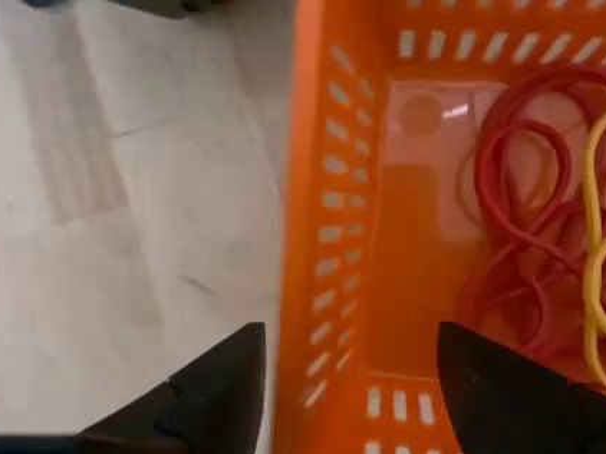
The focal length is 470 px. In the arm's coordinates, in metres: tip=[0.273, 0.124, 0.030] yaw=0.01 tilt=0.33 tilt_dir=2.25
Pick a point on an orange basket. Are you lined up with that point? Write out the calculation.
Orange basket: at (339, 216)
Spot straight below the gripper: (350, 339)
Error right in the image: about -0.002 m
Error up in the image: about 0.029 m
Image right, in the arm's axes = (cos(yaw), sin(yaw)) = (cos(0.01), sin(0.01)) = (1.000, 0.010)
Image up, in the arm's axes = (-sin(yaw), cos(yaw)) = (-0.010, 1.000)
Move = error right * image right + error up * image up = -0.002 * (1.000, 0.010) + 0.029 * (-0.010, 1.000) = (-0.002, 0.029) m
Goal = tip + move = (0.273, 0.124) + (-0.002, 0.029) = (0.271, 0.153) m
Length of the move = sqrt((-0.002)^2 + 0.029^2) = 0.029 m
Lined up (within 0.02 m)? 0.029 >= 0.02, so no
